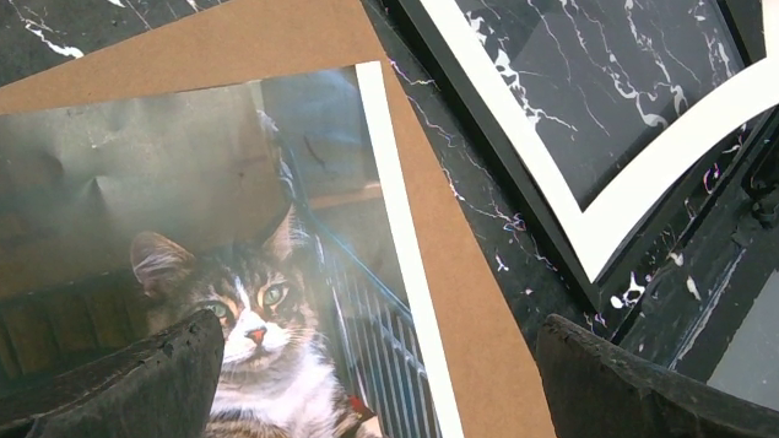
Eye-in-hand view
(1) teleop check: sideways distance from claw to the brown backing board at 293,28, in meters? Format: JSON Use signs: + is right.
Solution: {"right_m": -0.055}
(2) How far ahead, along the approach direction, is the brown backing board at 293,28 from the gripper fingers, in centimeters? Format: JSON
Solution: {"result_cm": 23.4}
